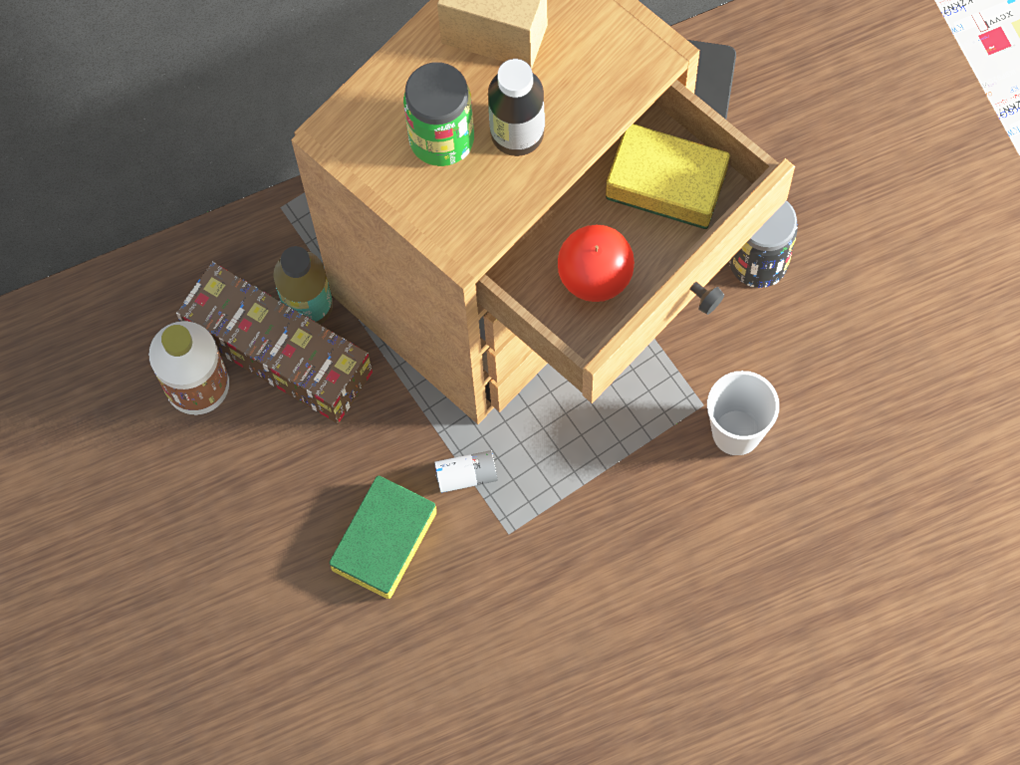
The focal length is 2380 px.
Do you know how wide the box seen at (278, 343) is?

The real-world width of the box seen at (278, 343) is close to 0.08 m.

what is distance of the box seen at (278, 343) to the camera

The depth at the box seen at (278, 343) is 2.49 m.

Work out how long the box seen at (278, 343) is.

Along its longest axis, the box seen at (278, 343) measures 0.21 m.

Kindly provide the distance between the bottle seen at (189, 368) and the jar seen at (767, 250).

From the bottle seen at (189, 368) to the jar seen at (767, 250) it is 0.61 m.

